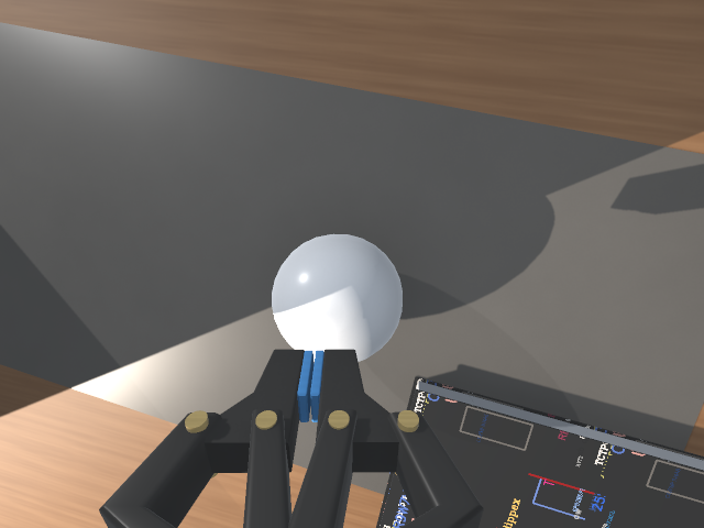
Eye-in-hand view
- the spot at pixel (136, 226) or the ball @ (338, 296) in front: The ball @ (338, 296).
- Euclidean the ball @ (338, 296)–the spot at pixel (197, 402): 13.5 cm.
- distance camera to the spot at pixel (85, 138): 19.6 cm.
- the spot at pixel (136, 226)–the spot at pixel (399, 241) distance: 14.8 cm.
- est. distance the spot at pixel (85, 138) to the spot at pixel (630, 124): 27.7 cm.
- nearer the camera, the spot at pixel (567, 22) or the spot at pixel (197, 402): The spot at pixel (567, 22).
- the spot at pixel (399, 241) depth: 17.4 cm.
- depth reading for the spot at pixel (210, 66): 18.0 cm.
